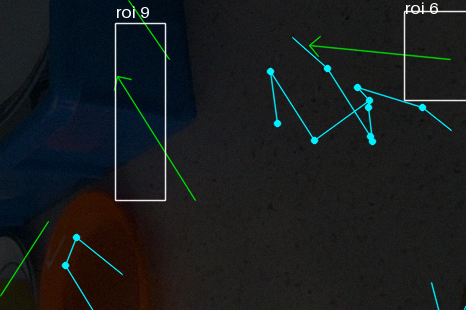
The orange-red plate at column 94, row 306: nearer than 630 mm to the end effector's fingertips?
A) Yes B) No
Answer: A
